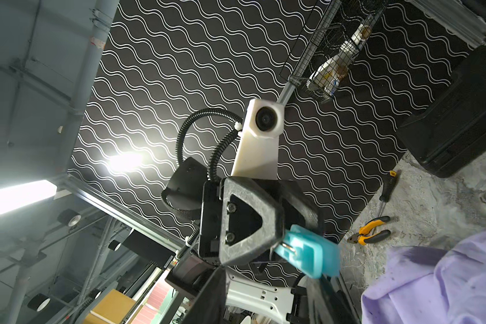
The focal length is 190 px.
> Is the fingertip distance to the light-blue clothespin at 308,251 shorter than 10 millimetres? Return a boolean.
false
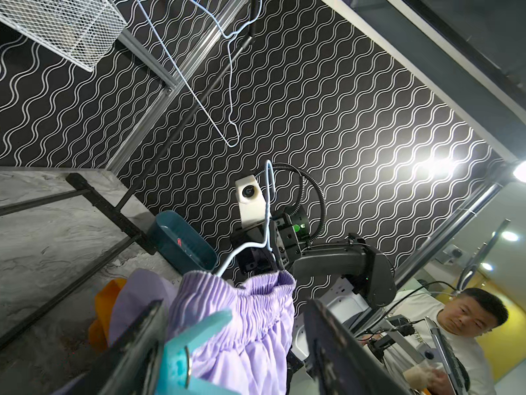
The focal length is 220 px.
> Is the fingertip distance to the light blue clothespin at 175,381 shorter than 60 millimetres? Return a boolean.
true
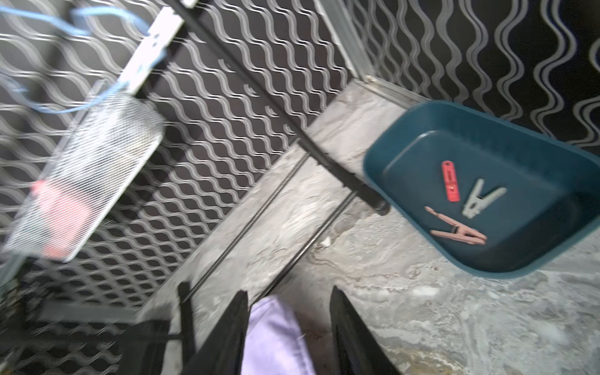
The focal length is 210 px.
> Is the fingertip distance to the red clothespin at 448,171 shorter than 200 millimetres? Return a boolean.
false
